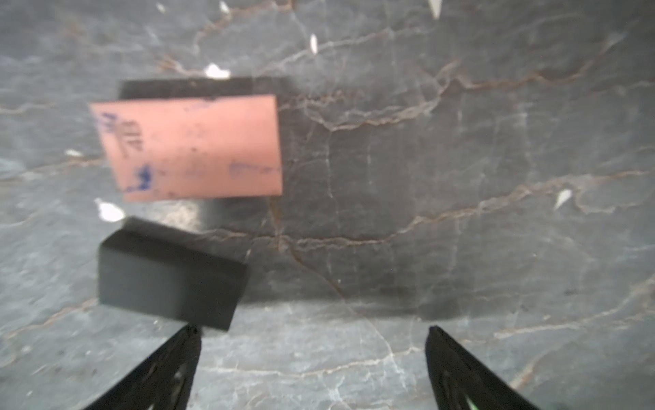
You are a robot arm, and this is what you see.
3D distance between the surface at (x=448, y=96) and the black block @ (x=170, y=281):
4.1 inches
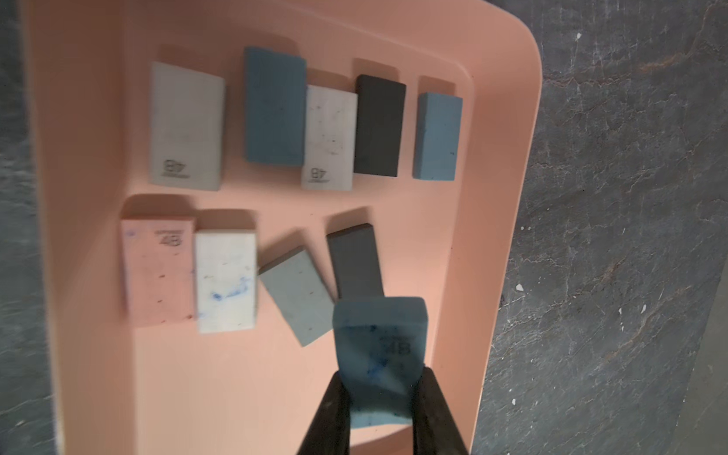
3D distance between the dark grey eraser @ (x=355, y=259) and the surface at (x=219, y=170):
2.8 inches
